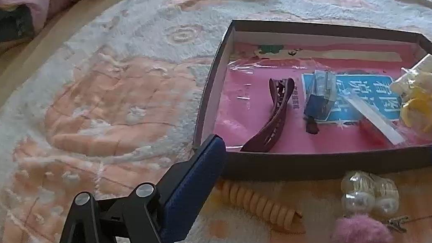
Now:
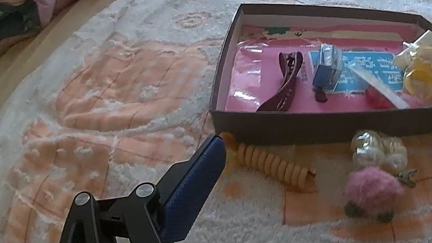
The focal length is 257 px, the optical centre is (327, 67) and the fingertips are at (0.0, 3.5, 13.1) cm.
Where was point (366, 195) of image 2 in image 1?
out of view
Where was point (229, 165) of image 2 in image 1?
[213, 203]
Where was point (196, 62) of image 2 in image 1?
[185, 82]
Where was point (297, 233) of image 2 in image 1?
out of view
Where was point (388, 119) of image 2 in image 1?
[381, 158]
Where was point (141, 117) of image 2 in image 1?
[126, 144]
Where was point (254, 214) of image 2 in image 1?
out of view
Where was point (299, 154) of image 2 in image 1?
[286, 192]
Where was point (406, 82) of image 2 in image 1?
[403, 112]
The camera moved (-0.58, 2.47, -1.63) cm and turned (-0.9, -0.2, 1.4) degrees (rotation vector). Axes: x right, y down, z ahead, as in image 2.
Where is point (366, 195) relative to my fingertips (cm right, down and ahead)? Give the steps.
Same point in image 1: out of view, so can't triangulate
Depth by eye ~ 14.5 cm
Right of the camera ~ 2.4 cm
Down from the camera ~ 8.0 cm
Offset = (right, down, depth) - fingertips = (2.4, 8.0, 14.5) - (0.0, 3.5, 13.1) = (2.4, 4.5, 1.4) cm
Between the fingers? no
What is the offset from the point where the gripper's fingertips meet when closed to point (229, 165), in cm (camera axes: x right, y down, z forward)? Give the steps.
Same point in image 1: (213, 203)
Lens distortion: too large to triangulate
Depth by eye ~ 17.0 cm
Right of the camera ~ -7.3 cm
Down from the camera ~ 7.3 cm
Offset = (right, down, depth) - fingertips = (-7.3, 7.3, 17.0) - (0.0, 3.5, 13.1) = (-7.3, 3.8, 3.9) cm
Between the fingers? no
